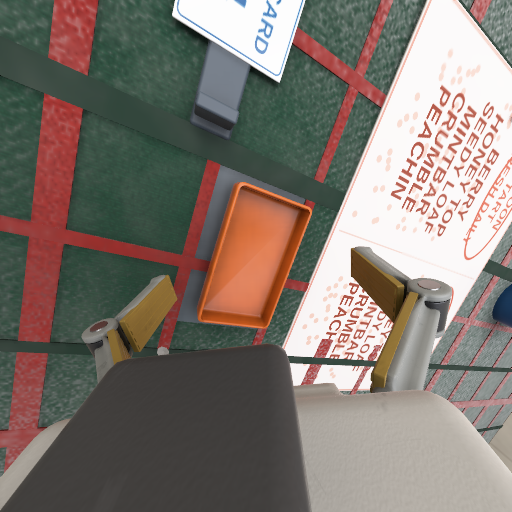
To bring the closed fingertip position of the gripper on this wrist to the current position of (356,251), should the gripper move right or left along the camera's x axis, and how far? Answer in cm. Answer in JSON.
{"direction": "right", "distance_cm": 7.0}

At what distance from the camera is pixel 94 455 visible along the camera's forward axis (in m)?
0.024

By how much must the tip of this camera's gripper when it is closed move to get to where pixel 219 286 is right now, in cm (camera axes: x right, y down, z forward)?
(-4.1, 1.7, 5.3)

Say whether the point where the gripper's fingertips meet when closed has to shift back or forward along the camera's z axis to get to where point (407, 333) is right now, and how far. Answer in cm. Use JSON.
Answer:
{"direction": "back", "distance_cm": 9.3}

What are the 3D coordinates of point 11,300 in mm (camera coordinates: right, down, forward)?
(-207, 38, 179)

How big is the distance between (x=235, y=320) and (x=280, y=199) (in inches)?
5.28

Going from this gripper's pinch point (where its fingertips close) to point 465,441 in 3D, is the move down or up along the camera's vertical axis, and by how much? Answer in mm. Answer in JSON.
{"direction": "down", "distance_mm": 16}

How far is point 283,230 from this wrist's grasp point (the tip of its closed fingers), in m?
0.076

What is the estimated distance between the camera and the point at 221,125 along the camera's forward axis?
0.582 feet

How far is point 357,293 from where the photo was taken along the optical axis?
299 millimetres

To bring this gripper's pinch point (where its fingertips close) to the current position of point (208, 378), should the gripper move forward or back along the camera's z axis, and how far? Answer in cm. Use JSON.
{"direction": "back", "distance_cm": 14.1}

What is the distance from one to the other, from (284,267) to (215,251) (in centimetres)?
7.7

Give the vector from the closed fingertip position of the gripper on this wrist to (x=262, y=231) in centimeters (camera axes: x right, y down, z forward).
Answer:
(0.5, -4.1, 4.9)

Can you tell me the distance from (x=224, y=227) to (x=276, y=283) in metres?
0.090

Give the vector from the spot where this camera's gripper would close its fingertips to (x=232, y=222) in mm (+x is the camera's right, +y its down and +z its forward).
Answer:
(-25, -48, 37)

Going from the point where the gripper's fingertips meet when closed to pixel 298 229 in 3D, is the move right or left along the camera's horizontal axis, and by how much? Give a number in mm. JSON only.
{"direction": "right", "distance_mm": 43}

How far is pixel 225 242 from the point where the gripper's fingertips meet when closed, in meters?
0.059

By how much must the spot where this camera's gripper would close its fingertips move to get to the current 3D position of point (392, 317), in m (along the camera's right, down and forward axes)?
(0.072, 0.018, -0.057)

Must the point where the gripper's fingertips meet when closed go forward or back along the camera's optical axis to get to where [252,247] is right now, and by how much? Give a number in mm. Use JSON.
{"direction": "forward", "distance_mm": 51}

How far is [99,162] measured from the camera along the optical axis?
0.555ft
